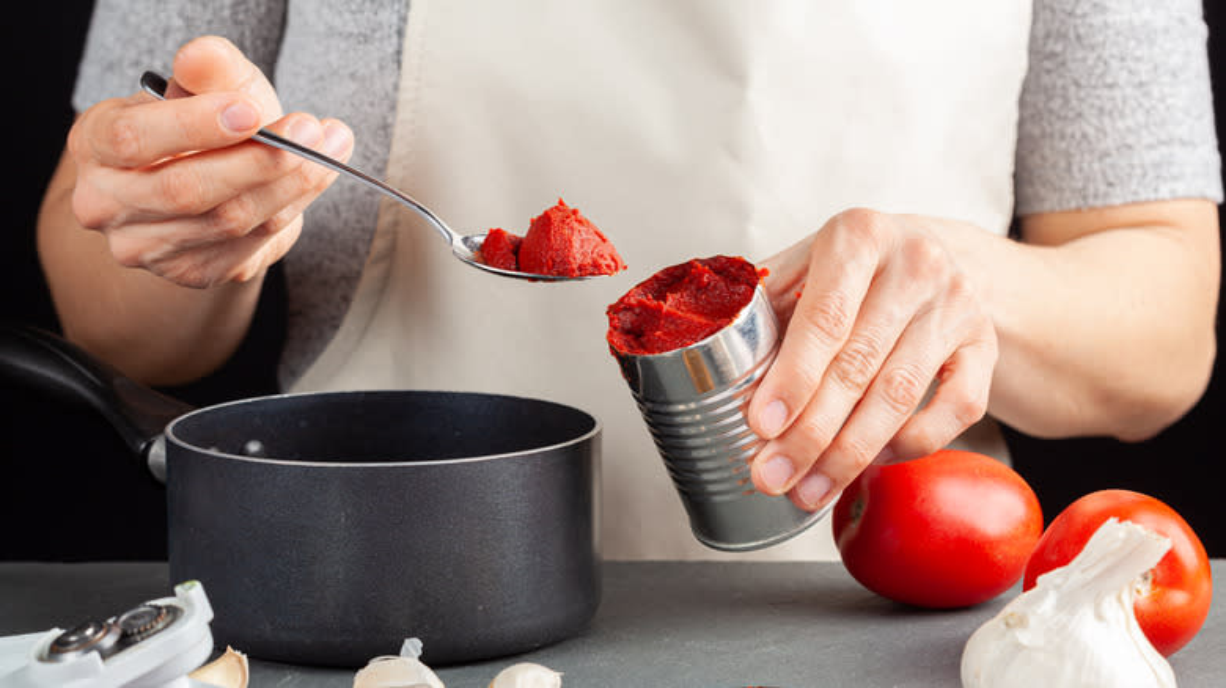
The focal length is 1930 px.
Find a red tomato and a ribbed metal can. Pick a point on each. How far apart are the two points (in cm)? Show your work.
Red tomato: pixel (937, 528), depth ≈ 72.8 cm
Ribbed metal can: pixel (717, 429), depth ≈ 65.5 cm
Difference across the image ≈ 9.6 cm
Depth difference = 72.8 - 65.5 = 7.3 cm
Straight-line distance = √(difference across the image² + depth difference²) = √(9.6² + 7.3²) = 12.1 cm
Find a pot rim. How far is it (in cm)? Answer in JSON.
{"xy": [374, 464], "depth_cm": 63.7}
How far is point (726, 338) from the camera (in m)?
0.633
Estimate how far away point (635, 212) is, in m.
0.882
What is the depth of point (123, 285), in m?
0.890
